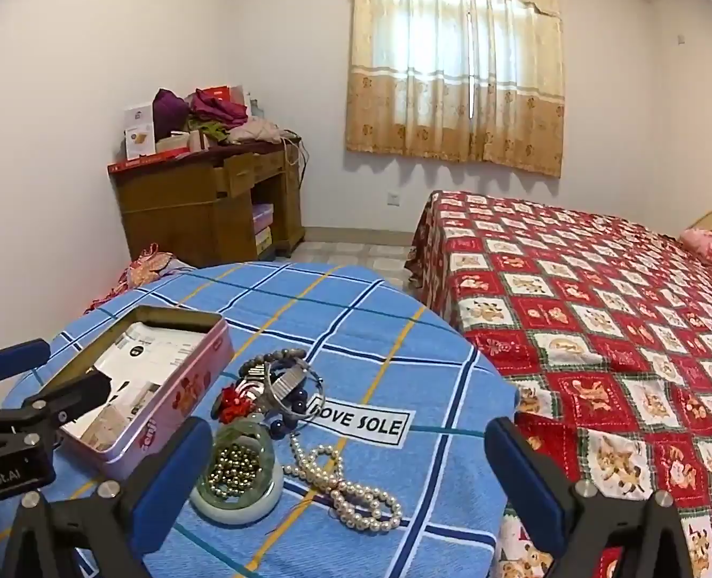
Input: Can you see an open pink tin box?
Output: Yes
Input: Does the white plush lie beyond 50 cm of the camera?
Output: I can't spot any white plush.
